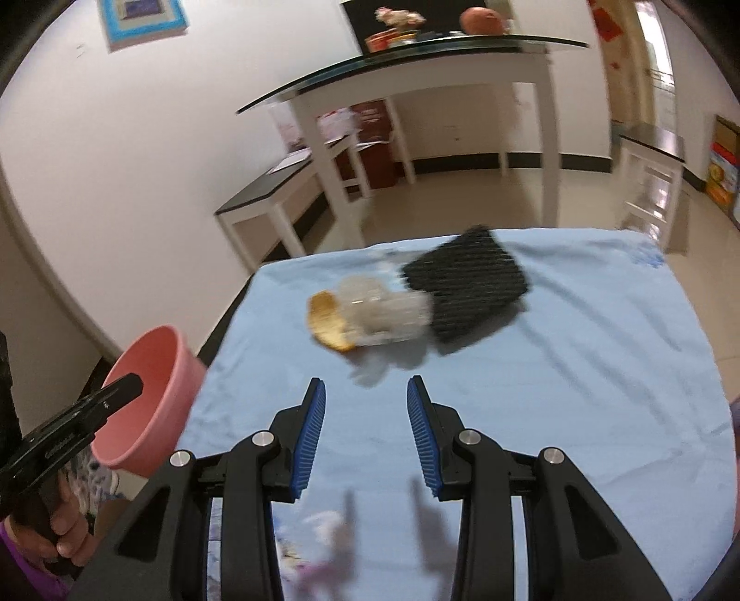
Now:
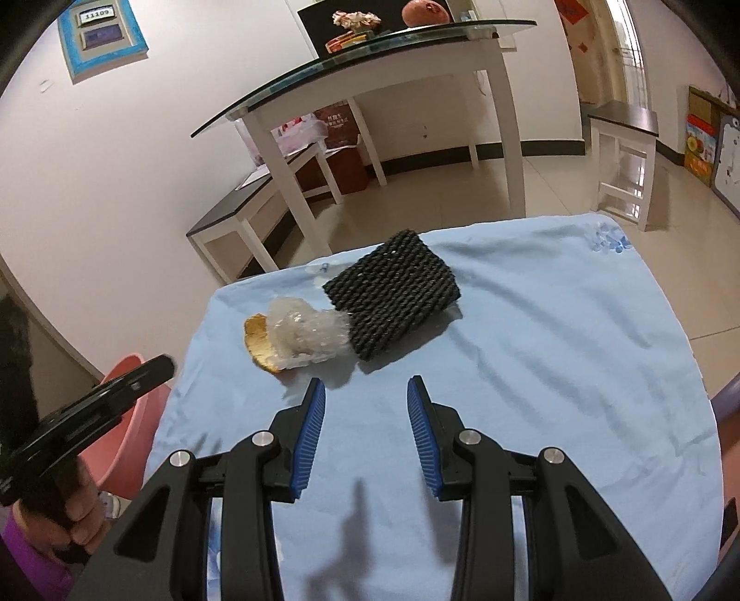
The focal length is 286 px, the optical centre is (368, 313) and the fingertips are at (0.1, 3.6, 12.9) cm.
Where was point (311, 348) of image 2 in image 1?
[391, 327]
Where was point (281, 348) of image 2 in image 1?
[358, 325]
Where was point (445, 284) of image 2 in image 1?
[516, 278]
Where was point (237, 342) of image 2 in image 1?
[293, 319]
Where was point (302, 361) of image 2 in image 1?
[379, 339]
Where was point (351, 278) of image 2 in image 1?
[429, 264]
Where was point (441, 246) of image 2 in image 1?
[506, 244]
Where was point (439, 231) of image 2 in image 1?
[501, 230]
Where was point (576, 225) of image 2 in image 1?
[621, 239]
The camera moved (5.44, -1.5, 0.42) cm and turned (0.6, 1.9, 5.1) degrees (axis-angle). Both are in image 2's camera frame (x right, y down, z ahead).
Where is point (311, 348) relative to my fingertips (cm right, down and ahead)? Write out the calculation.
In image 1: (391, 327)
Lens distortion: small
Corrected for the turn = (391, 327) rotated by (-0.6, -1.9, -5.1) degrees = (383, 328)
Shift in x = 383 - 311 = 72 px
Pixels from centre = 383 - 368 = 15 px
Depth = (focal length * move right - pixels from centre * move ahead) / shift = (286 * 5.44 - 15 * 0.42) / 72 = (1555.84 - 6.3) / 72 = 1549.54 / 72 = 21.5 cm
Right of the camera = (x - centre x) * depth / focal length = (311 - 368) * 21.5 / 286 = -4.3 cm
Down from the camera = (y - centre y) * depth / focal length = (348 - 313) * 21.5 / 286 = 2.6 cm
Offset = (right, down, depth) - fingertips = (-4.3, 2.6, 21.5) - (0.1, 3.6, 12.9) = (-4.4, -1.0, 8.6) cm
Between the fingers? no
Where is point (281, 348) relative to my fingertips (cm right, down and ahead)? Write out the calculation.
In image 1: (358, 325)
Lens distortion: small
Corrected for the turn = (358, 325) rotated by (-0.6, -1.9, -5.1) degrees = (350, 329)
Shift in x = 350 - 281 = 69 px
Pixels from centre = 350 - 368 = -18 px
Depth = (focal length * move right - pixels from centre * move ahead) / shift = (286 * 5.44 - (-18) * 0.42) / 69 = (1555.84 - (-7.56)) / 69 = 1563.4 / 69 = 22.7 cm
Right of the camera: about -7.2 cm
Down from the camera: about 2.9 cm
Offset = (right, down, depth) - fingertips = (-7.2, 2.9, 22.7) - (0.1, 3.6, 12.9) = (-7.3, -0.7, 9.8) cm
Between the fingers? no
